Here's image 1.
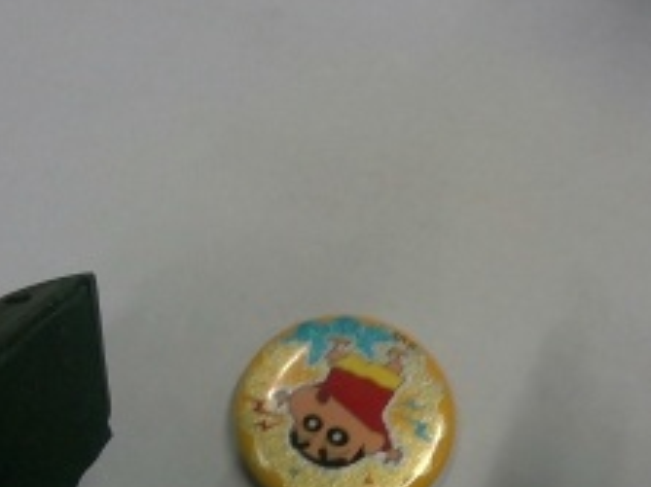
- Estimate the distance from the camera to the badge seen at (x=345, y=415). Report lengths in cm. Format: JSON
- {"answer_cm": 12.5}
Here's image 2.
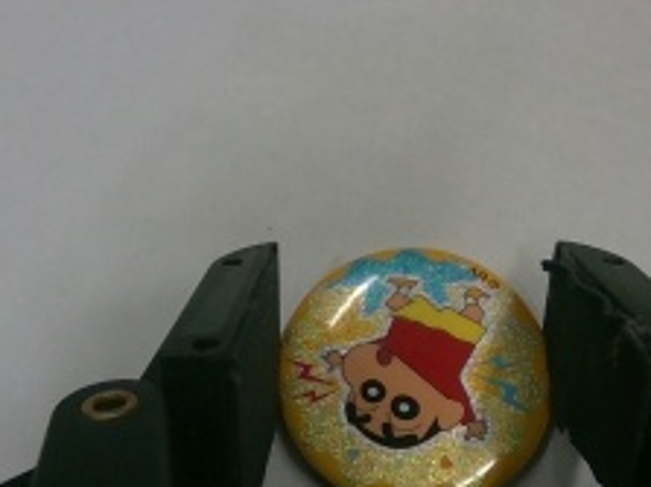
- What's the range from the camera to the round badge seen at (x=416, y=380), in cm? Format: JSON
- {"answer_cm": 8.7}
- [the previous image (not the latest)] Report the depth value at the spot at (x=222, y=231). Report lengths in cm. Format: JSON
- {"answer_cm": 16.1}
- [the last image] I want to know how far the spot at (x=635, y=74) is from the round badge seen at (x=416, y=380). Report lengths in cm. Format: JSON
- {"answer_cm": 9.2}
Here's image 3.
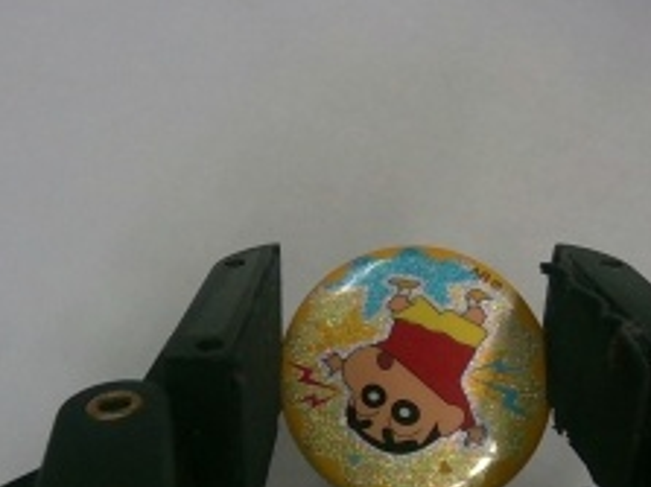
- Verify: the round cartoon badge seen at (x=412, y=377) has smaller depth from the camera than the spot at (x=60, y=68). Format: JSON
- {"answer": true}
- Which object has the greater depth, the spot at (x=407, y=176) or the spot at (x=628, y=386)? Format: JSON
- {"answer": "spot at (x=407, y=176)"}
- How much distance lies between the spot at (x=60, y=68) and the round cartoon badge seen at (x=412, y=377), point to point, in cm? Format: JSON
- {"answer_cm": 14.9}
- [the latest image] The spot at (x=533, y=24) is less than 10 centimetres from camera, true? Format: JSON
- {"answer": false}
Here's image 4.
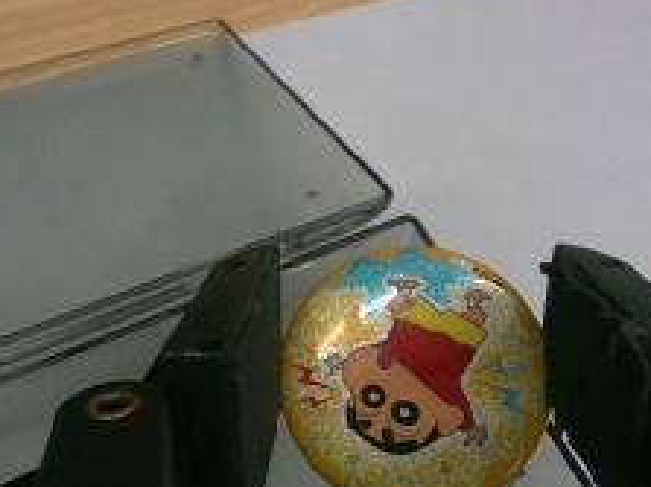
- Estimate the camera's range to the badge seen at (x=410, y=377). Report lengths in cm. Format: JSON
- {"answer_cm": 8.7}
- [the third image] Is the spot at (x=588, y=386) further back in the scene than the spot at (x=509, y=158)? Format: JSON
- {"answer": false}
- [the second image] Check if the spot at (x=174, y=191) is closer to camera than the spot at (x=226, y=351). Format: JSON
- {"answer": false}
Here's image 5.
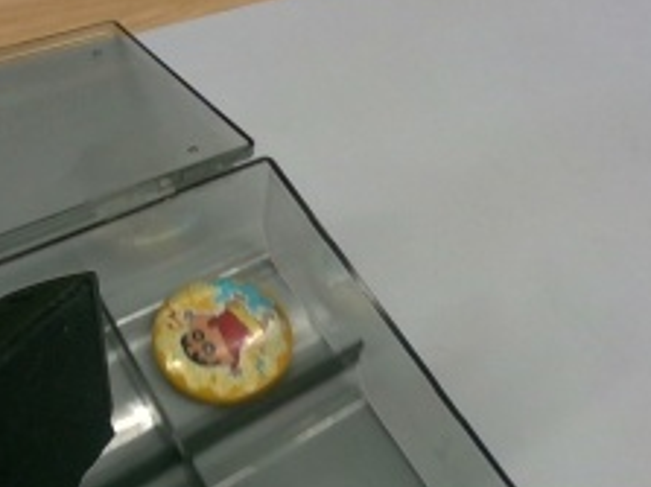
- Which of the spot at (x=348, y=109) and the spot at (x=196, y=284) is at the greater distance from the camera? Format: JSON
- {"answer": "spot at (x=348, y=109)"}
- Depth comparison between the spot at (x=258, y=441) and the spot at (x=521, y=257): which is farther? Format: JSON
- {"answer": "spot at (x=521, y=257)"}
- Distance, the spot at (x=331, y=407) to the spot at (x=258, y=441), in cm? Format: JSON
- {"answer_cm": 2.5}
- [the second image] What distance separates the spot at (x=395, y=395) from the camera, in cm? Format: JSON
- {"answer_cm": 8.6}
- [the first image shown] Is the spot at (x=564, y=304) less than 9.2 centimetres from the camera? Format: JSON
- {"answer": false}
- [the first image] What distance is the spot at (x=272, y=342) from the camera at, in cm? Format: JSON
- {"answer_cm": 13.7}
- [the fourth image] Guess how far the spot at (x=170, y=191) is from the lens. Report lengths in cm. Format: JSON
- {"answer_cm": 20.0}
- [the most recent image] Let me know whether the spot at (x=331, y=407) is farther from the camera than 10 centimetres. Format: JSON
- {"answer": true}
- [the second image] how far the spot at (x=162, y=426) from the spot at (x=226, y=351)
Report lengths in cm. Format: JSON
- {"answer_cm": 1.1}
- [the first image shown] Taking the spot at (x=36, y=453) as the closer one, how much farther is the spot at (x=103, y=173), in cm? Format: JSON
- {"answer_cm": 9.7}
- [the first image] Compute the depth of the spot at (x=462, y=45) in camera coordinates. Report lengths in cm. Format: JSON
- {"answer_cm": 20.9}
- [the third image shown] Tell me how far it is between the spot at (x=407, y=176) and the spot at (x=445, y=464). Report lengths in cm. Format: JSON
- {"answer_cm": 9.1}
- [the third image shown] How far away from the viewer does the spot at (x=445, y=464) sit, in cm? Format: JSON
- {"answer_cm": 8.2}
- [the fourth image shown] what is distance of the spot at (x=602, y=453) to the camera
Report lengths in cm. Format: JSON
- {"answer_cm": 7.4}
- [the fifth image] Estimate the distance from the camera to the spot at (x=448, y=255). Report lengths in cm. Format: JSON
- {"answer_cm": 24.3}
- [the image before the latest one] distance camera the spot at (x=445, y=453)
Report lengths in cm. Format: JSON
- {"answer_cm": 8.3}
